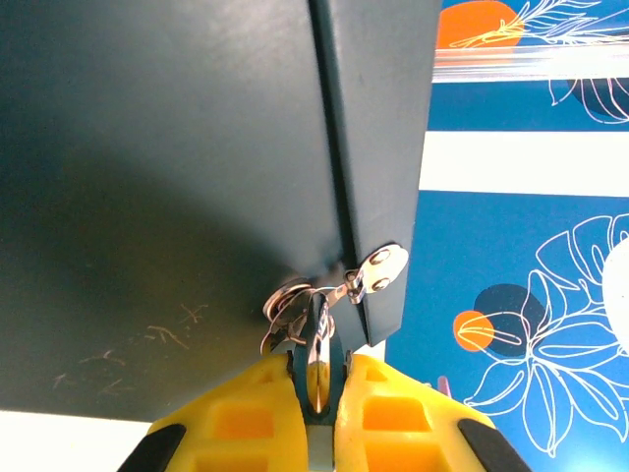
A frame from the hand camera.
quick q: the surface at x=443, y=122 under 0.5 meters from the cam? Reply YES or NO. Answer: NO
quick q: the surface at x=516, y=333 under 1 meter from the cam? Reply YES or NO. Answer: YES
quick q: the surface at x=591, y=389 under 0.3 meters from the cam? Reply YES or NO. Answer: NO
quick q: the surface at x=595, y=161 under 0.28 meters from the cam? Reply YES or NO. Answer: NO
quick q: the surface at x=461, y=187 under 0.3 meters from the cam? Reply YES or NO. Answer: NO
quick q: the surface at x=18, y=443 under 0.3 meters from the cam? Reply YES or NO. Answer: YES
